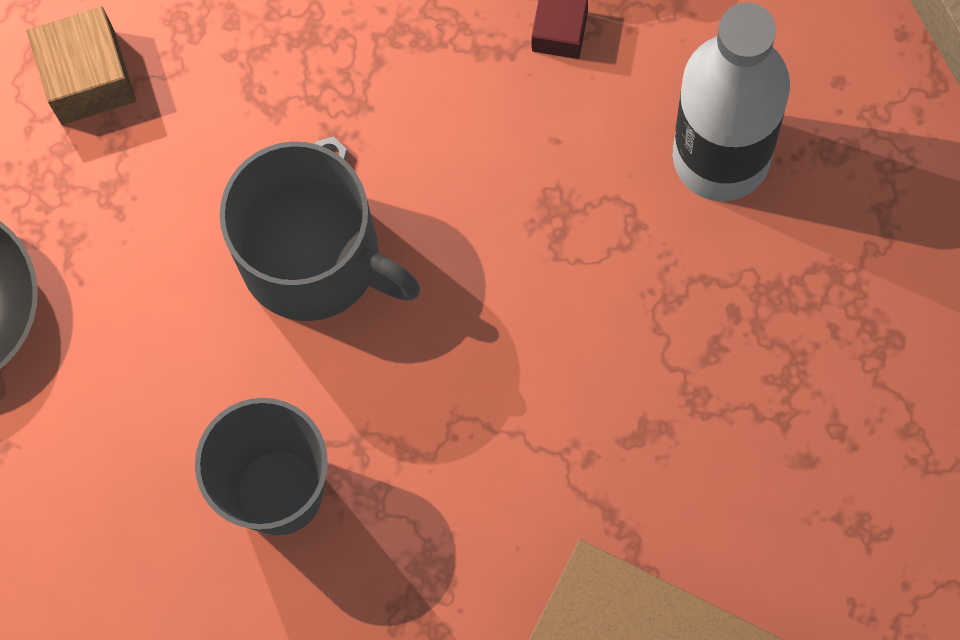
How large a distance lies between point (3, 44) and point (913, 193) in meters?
0.566

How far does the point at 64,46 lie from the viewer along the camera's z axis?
1.629m

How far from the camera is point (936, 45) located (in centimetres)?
166.2

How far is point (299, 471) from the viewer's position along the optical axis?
1612mm

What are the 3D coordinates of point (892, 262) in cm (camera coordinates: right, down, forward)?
(24.8, -3.5, 163.4)

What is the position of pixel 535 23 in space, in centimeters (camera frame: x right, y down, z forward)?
(3.4, -17.9, 164.3)

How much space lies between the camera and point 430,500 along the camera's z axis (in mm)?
1610

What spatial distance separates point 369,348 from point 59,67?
25.0cm

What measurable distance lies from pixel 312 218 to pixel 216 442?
0.175m

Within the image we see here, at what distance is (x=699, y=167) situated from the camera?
159.2cm

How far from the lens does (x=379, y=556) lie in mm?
1603

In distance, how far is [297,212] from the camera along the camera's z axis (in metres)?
1.647

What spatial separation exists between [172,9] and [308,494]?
1.042 feet

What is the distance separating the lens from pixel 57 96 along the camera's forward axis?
5.321ft
